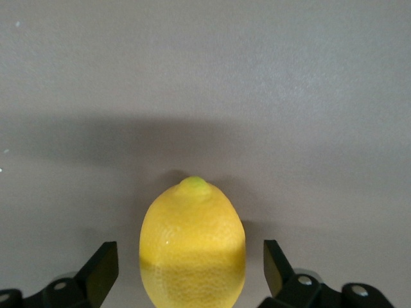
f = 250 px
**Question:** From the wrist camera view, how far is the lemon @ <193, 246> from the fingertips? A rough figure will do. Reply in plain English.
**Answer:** From the fingertips, the distance to the lemon @ <193, 246> comes to 4 cm.

